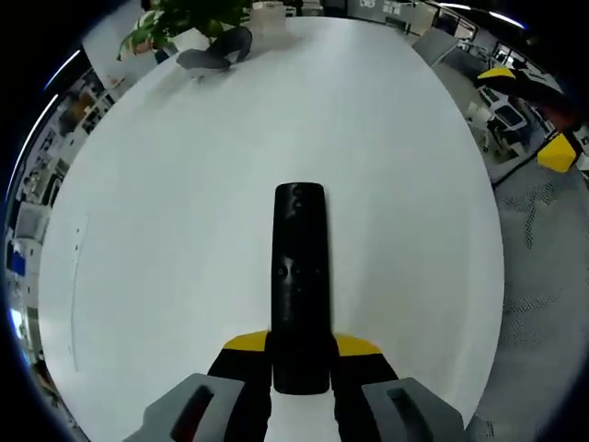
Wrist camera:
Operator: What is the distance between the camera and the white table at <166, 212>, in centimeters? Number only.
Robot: 15.8
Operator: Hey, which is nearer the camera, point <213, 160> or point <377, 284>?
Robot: point <377, 284>
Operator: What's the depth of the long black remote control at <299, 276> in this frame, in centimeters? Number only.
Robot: 11.6
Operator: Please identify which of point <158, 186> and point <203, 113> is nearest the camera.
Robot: point <158, 186>
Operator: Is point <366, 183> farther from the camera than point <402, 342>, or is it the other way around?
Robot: point <366, 183>
